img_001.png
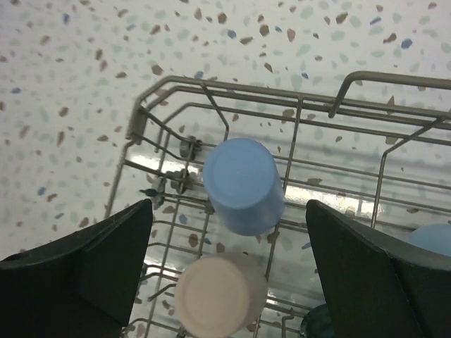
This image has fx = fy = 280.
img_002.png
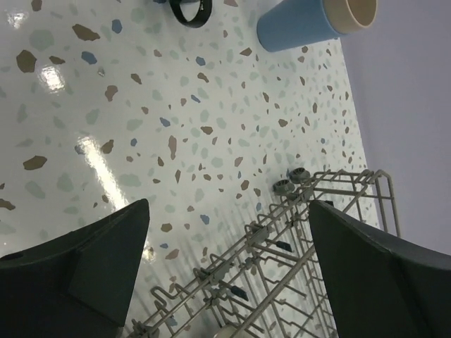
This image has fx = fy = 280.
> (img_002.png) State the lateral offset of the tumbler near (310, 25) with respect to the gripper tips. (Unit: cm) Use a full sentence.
With respect to the gripper tips, the lateral displacement of the tumbler near (310, 25) is 10.8 centimetres right.
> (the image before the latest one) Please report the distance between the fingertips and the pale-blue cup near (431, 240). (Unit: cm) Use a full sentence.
Measured at the fingertips, my distance to the pale-blue cup near (431, 240) is 24.6 centimetres.
